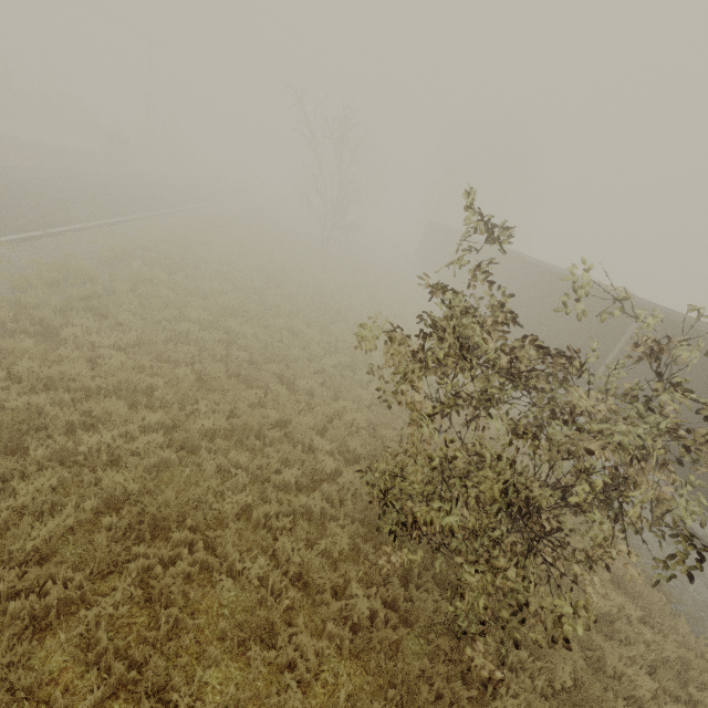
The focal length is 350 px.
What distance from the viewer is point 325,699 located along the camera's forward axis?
4.38 metres

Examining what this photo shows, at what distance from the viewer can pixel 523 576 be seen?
4.13 metres

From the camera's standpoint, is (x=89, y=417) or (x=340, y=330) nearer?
(x=89, y=417)

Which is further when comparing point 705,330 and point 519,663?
point 705,330

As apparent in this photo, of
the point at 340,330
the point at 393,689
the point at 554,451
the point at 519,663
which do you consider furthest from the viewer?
the point at 340,330

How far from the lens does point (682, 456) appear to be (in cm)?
443

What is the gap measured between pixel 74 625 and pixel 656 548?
463 inches

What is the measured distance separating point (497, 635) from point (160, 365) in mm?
8703

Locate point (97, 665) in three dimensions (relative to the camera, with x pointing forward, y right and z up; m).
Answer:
(3.93, -2.84, -3.45)

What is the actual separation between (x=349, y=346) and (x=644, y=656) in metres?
11.2

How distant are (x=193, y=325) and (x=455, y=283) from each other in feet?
64.6

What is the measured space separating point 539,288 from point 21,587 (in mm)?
18504

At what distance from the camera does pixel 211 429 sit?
7.50m

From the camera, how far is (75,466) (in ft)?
19.3

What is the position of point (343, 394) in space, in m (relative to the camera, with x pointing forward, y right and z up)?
(10.34, -0.31, -1.18)

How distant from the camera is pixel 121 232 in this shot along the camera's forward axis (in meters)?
15.7

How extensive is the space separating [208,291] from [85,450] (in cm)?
863

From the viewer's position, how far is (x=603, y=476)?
163 inches

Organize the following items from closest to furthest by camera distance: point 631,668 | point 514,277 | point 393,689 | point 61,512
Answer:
point 393,689 < point 61,512 < point 631,668 < point 514,277

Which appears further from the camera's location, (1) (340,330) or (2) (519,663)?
(1) (340,330)
